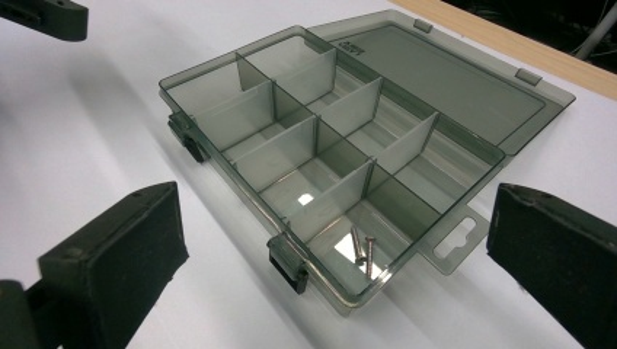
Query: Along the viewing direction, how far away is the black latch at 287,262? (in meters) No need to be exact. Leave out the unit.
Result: 0.16
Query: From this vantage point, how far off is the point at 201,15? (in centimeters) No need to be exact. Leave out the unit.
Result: 37
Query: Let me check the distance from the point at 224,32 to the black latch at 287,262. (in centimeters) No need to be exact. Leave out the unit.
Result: 28
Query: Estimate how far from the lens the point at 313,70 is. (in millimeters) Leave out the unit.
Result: 250
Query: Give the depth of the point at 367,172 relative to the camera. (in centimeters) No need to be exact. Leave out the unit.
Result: 19
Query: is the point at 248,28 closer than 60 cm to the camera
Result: yes
